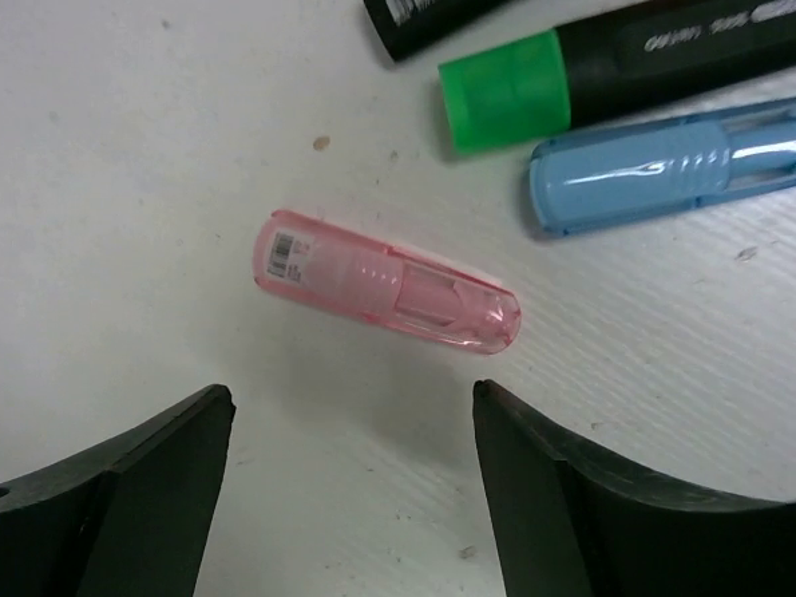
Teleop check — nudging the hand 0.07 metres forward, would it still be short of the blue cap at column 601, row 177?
no
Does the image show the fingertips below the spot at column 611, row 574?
no
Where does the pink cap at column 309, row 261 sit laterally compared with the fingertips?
left: 13 millimetres
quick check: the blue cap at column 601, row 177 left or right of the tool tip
right
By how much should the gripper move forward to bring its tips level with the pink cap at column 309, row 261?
around 39 millimetres
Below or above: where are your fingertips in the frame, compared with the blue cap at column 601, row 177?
below
